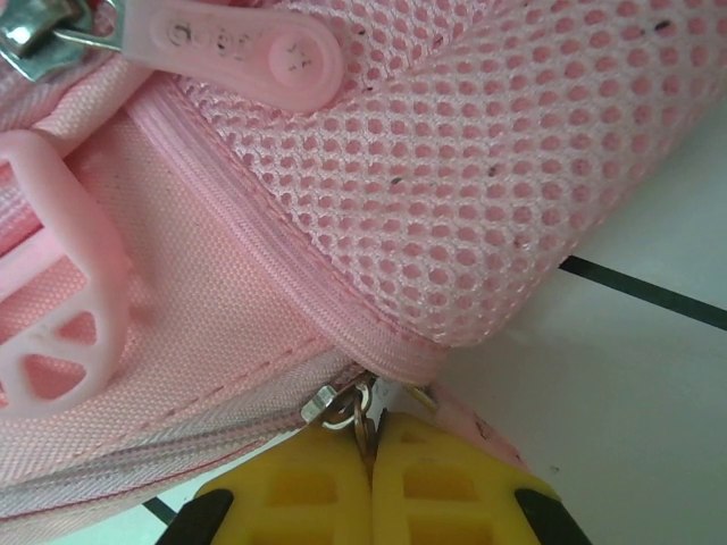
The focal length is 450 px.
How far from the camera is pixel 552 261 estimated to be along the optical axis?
0.08 metres

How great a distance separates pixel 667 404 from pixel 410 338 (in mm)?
58

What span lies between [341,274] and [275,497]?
0.04 metres

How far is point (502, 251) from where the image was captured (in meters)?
0.07

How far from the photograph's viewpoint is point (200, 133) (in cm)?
8.1

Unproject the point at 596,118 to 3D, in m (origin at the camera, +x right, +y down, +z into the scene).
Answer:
(0.036, -0.024, 0.068)

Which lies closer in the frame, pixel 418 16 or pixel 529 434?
pixel 418 16

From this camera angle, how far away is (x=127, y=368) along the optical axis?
8.5cm

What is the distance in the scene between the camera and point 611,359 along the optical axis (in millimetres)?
95

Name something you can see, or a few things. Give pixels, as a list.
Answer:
- metal zipper ring (360, 418)

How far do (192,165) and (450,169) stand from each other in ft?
0.15

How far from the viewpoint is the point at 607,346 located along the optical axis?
96 millimetres

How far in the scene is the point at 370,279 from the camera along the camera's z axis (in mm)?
76

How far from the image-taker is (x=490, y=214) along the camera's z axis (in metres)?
0.07

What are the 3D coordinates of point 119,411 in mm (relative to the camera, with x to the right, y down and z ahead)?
(-46, 25, 84)

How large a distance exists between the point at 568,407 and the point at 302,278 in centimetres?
6.3

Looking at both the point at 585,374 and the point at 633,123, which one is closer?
the point at 633,123

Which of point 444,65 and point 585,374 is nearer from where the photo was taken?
point 444,65
